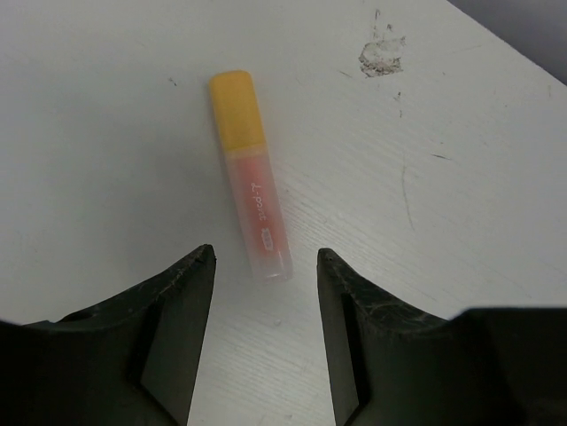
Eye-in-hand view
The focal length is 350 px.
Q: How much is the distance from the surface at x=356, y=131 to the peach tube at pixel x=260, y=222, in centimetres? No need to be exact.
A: Looks like 8 centimetres.
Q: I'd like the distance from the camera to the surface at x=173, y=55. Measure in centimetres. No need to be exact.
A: Its depth is about 19 centimetres.
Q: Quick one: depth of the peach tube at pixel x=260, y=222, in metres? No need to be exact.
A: The depth is 0.20 metres.
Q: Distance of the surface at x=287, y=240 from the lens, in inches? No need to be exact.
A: About 8 inches from the camera.
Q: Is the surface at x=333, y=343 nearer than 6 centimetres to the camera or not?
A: nope
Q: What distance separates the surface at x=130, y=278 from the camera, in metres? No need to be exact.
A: 0.20 metres, roughly.
